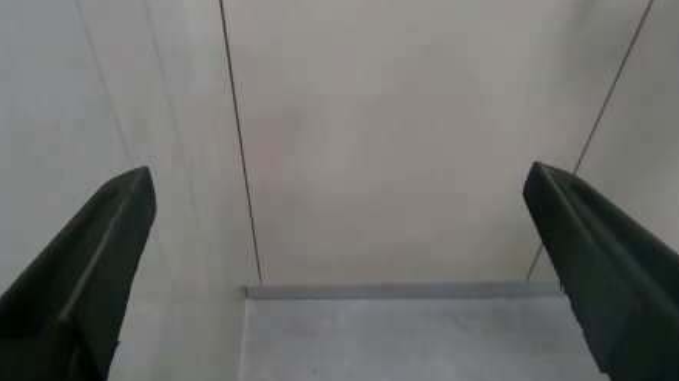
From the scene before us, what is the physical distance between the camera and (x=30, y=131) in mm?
180

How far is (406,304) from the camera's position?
0.785m

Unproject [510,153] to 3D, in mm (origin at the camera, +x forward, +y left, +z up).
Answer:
(551, -181, 39)

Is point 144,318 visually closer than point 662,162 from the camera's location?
Yes

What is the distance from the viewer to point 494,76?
1.593 ft

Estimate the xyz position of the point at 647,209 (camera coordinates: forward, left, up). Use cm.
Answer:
(62.6, -36.9, -2.3)

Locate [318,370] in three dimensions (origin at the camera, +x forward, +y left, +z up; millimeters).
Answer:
(702, 30, -255)

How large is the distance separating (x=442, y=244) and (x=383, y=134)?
0.193 m

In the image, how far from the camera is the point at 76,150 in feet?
0.709

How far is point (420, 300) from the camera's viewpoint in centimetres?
79.4

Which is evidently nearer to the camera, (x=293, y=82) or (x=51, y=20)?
(x=51, y=20)

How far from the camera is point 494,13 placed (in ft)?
1.454

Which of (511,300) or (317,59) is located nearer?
(317,59)

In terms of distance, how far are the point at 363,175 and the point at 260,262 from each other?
0.205 meters

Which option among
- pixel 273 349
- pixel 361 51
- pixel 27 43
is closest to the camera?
pixel 27 43

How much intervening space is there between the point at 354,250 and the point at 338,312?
6.46 inches

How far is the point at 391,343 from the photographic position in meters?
0.741

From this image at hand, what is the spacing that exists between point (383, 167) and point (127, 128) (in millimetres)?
322

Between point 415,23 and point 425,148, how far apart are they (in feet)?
0.455

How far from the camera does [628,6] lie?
45.2 cm

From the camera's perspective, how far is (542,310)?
79.8cm

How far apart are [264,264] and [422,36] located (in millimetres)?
361

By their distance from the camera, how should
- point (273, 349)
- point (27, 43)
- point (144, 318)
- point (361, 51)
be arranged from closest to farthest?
point (27, 43) < point (144, 318) < point (361, 51) < point (273, 349)
